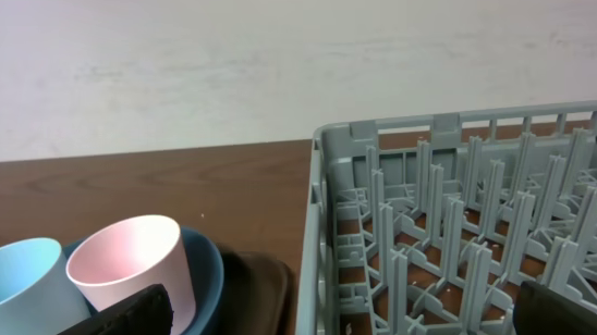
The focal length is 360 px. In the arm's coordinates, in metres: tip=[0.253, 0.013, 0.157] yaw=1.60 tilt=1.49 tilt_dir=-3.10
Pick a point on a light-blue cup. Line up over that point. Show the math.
Light-blue cup: pixel (36, 299)
Where the gripper would land: below the picture
Offset right in the picture: about -0.205 m
Offset up in the picture: about 0.097 m
Picture right, in the arm's axes = (cos(yaw), sin(yaw)) = (cos(1.60), sin(1.60)) = (-0.029, 1.000)
Picture up, in the arm's axes = (-sin(yaw), cos(yaw)) = (-1.000, -0.029)
Move = offset right * picture right + offset up * picture up = -0.205 * (-0.029, 1.000) + 0.097 * (-1.000, -0.029) = (-0.091, -0.208) m
Target = tip + move = (0.253, 0.013) + (-0.091, -0.208) = (0.162, -0.195) m
Length of the move = sqrt((-0.091)^2 + (-0.208)^2) = 0.227 m
Lined up before moving (within 0.02 m)? 0.227 >= 0.02, so no
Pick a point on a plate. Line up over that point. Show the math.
Plate: pixel (196, 252)
Where the gripper would land: below the picture
Offset right in the picture: about -0.140 m
Offset up in the picture: about 0.183 m
Picture right, in the arm's axes = (cos(yaw), sin(yaw)) = (cos(1.60), sin(1.60)) = (-0.029, 1.000)
Picture up, in the arm's axes = (-sin(yaw), cos(yaw)) = (-1.000, -0.029)
Move = offset right * picture right + offset up * picture up = -0.140 * (-0.029, 1.000) + 0.183 * (-1.000, -0.029) = (-0.179, -0.145) m
Target = tip + move = (0.253, 0.013) + (-0.179, -0.145) = (0.074, -0.132) m
Length of the move = sqrt((-0.179)^2 + (-0.145)^2) = 0.230 m
Lined up before moving (within 0.02 m)? 0.230 >= 0.02, so no
